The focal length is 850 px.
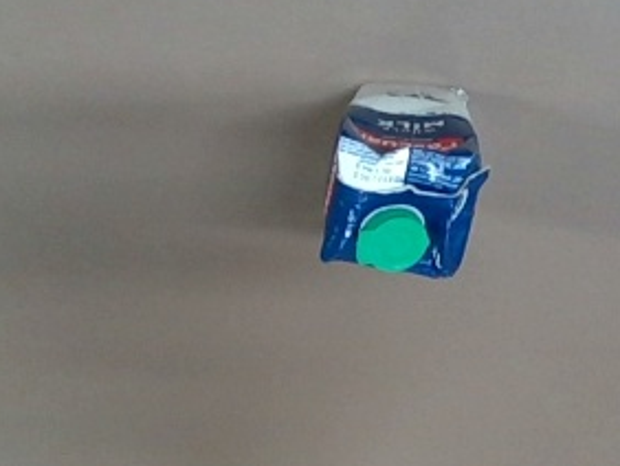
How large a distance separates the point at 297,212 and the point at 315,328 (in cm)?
9.1

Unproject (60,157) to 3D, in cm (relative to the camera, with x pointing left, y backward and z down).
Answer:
(17.5, -61.7, -5.4)

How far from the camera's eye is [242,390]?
25.95 inches

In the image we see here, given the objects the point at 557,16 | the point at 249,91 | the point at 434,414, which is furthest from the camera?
the point at 434,414

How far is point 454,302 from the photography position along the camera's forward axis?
2.040ft

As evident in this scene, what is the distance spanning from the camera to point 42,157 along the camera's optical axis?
2.029ft

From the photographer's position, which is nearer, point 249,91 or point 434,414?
point 249,91

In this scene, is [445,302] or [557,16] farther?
[445,302]

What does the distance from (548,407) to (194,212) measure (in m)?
0.304

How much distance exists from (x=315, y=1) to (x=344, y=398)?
11.63 inches

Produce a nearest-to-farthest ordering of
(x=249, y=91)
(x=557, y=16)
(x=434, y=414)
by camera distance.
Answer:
(x=557, y=16), (x=249, y=91), (x=434, y=414)

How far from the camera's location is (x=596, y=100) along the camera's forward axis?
56.9 cm

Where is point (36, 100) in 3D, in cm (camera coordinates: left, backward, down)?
(18.9, -60.7, -9.3)

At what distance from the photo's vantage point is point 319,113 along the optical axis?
59.0 centimetres

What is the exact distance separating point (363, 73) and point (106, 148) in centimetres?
18.9

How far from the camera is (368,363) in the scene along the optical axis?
0.643m

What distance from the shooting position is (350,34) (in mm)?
572

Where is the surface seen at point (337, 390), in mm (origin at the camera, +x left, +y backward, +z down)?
(-22, -652, 120)

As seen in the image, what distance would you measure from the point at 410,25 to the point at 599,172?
6.61 inches

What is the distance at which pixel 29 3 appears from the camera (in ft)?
1.927

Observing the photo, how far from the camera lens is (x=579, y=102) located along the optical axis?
570 millimetres

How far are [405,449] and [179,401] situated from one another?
17.9 cm
